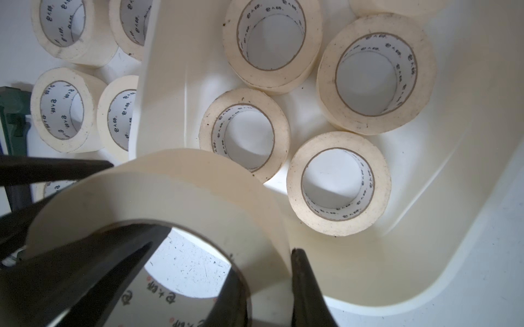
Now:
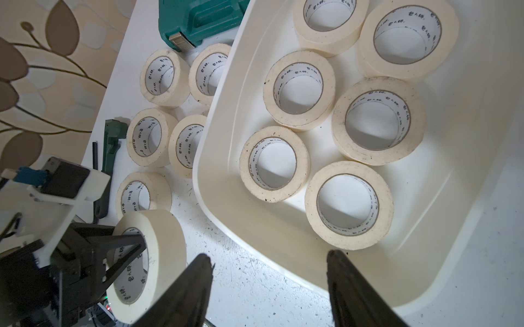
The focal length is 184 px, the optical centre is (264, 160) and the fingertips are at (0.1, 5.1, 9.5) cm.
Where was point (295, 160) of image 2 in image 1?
[272, 133]
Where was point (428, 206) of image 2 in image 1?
[426, 179]
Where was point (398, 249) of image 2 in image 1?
[391, 228]
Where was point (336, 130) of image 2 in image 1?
[323, 91]
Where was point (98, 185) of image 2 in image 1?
out of view
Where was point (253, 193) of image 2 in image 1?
[220, 180]
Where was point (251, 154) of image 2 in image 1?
[214, 128]
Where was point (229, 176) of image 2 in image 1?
[188, 158]
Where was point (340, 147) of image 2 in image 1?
[329, 113]
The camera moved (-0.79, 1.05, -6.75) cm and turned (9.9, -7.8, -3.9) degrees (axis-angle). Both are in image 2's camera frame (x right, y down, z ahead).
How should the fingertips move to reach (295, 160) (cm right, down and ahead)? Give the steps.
In image 1: (272, 133)
Lens distortion: small
Without the rotation = (272, 133) rotated by (-9.9, 7.8, 3.9) degrees = (298, 166)
Disparity in y = 166 - 160 = 6 px, too small to triangulate
Depth by eye ≈ 28.4 cm
Right of the camera ≈ 4.9 cm
Down from the camera ≈ -0.1 cm
From the fingertips = (right, down, depth) - fingertips = (4.9, -0.1, 28.4) - (0.1, 5.1, 9.5) = (4.8, -5.2, 18.9) cm
Would the fingertips close on that exact spot? no
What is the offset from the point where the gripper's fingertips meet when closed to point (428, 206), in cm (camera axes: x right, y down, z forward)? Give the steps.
In image 1: (426, 179)
Lens distortion: small
Without the rotation = (426, 179) rotated by (-9.9, 7.8, 3.9) degrees = (482, 232)
Disparity in x = 482 - 428 = 54 px
Pixels from centre = 482 - 264 = 218 px
Depth = (focal length * move right - pixels from centre * move ahead) / disparity = (184 * (-0.79) - 218 * (-6.75)) / 54 = (-145.36 - (-1471.5)) / 54 = 1326.14 / 54 = 24.6 cm
Right of the camera ≈ 22.0 cm
Down from the camera ≈ 5.7 cm
From the fingertips = (right, down, depth) - fingertips = (22.0, 5.7, 24.6) - (0.1, 5.1, 9.5) = (21.9, 0.6, 15.1) cm
Would the fingertips close on that exact spot? no
